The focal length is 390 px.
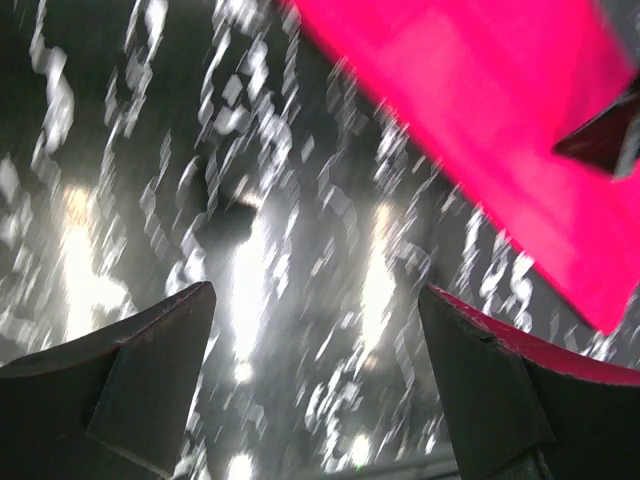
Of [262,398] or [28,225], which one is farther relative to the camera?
[262,398]

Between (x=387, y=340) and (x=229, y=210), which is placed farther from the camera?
(x=387, y=340)

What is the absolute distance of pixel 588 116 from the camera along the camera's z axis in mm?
392

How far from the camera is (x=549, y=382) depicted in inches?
2.67

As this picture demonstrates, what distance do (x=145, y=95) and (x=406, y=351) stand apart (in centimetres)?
30.7

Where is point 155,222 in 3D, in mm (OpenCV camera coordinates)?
(-118, -15, 277)

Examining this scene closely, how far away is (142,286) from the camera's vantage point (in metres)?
0.28

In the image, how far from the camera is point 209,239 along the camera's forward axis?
11.50 inches

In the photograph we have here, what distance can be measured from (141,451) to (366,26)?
1.001 ft

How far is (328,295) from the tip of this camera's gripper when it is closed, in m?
0.19

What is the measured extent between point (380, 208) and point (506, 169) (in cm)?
13.5

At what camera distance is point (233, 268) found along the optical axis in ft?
0.99

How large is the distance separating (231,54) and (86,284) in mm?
191

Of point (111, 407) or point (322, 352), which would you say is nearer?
point (111, 407)

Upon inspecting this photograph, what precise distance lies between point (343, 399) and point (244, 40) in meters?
0.31

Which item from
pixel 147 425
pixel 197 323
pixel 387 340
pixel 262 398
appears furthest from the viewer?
pixel 387 340

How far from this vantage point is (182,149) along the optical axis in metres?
0.27

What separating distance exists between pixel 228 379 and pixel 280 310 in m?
0.07

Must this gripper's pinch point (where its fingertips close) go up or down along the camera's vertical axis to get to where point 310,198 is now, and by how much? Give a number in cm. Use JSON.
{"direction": "up", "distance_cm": 5.6}

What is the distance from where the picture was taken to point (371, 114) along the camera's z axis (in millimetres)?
319

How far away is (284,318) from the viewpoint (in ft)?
1.06

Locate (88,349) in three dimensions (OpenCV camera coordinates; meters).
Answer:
(-0.050, 0.023, 0.082)

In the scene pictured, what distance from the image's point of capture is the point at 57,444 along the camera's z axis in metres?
0.07

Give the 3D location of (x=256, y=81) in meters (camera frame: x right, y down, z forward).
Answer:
(-0.047, -0.118, 0.283)

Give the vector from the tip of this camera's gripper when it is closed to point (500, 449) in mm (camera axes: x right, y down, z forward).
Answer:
(42, 27, -63)

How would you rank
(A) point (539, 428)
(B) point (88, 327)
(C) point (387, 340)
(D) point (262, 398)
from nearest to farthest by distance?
(A) point (539, 428) → (B) point (88, 327) → (D) point (262, 398) → (C) point (387, 340)

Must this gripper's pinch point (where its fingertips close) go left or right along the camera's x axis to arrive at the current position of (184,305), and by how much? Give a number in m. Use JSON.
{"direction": "left", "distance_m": 0.040}
